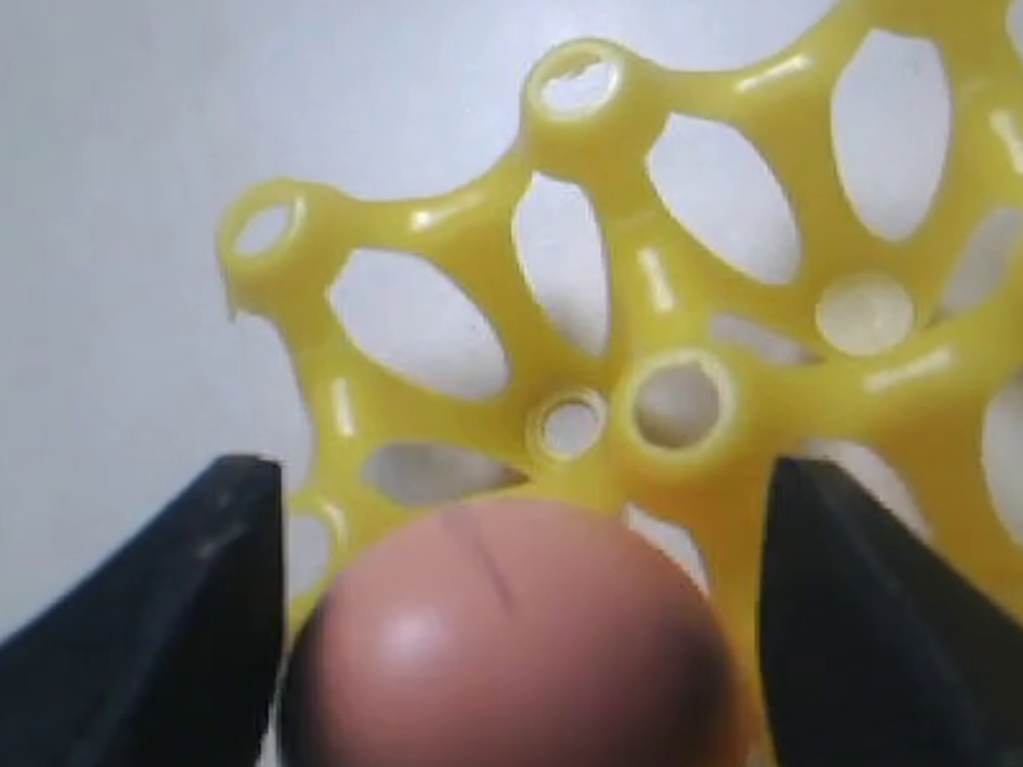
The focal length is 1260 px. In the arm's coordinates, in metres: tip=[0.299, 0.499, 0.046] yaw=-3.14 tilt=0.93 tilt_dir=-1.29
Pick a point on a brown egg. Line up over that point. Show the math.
Brown egg: pixel (502, 686)
Going straight down, the gripper lands at: (530, 544)
Gap right in the image ≈ 0.003 m
Gap up in the image ≈ -0.015 m
Image right, in the arm's axes = (cos(yaw), sin(yaw)) = (cos(-3.14), sin(-3.14)) = (-1.000, -0.002)
Image up, in the arm's axes = (-sin(yaw), cos(yaw)) = (0.002, -1.000)
Move = gap right · image right + gap up · image up = 0.003 · (-1.000, -0.002) + (-0.015) · (0.002, -1.000) = (-0.003, 0.015) m
New position = tip + move = (0.299, 0.499) + (-0.003, 0.015) = (0.296, 0.514) m
Distance to move = √((-0.003)² + 0.015²) = 0.015 m
Lined up to begin with (within 0.02 m)? 0.015 < 0.02, so yes
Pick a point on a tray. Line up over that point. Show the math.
Tray: pixel (1001, 343)
Going straight down, the gripper lands at: (530, 544)
Gap right in the image ≈ 0.046 m
Gap up in the image ≈ 0.026 m
Image right, in the arm's axes = (cos(yaw), sin(yaw)) = (cos(-3.14), sin(-3.14)) = (-1.000, -0.002)
Image up, in the arm's axes = (-sin(yaw), cos(yaw)) = (0.002, -1.000)
Move = gap right · image right + gap up · image up = 0.046 · (-1.000, -0.002) + 0.026 · (0.002, -1.000) = (-0.046, -0.026) m
New position = tip + move = (0.299, 0.499) + (-0.046, -0.026) = (0.253, 0.473) m
Distance to move = √((-0.046)² + (-0.026)²) = 0.053 m
Lined up to begin with (within 0.02 m)? 0.053 ≥ 0.02, so no
